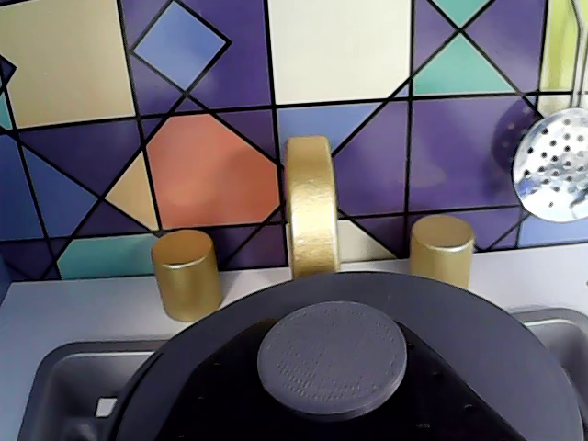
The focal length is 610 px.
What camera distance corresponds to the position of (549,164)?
27.7 centimetres

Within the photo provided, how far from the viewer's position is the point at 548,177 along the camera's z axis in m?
0.280

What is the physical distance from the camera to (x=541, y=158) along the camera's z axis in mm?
276

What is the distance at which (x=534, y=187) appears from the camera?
0.925 feet
